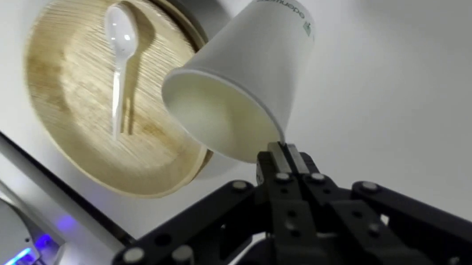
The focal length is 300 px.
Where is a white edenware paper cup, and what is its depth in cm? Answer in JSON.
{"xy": [269, 47], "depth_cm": 17.0}
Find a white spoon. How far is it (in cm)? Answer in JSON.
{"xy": [122, 34], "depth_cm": 32.0}
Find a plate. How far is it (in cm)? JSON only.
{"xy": [76, 109], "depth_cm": 39.5}
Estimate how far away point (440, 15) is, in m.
0.241
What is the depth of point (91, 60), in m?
0.359
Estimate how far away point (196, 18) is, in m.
0.318
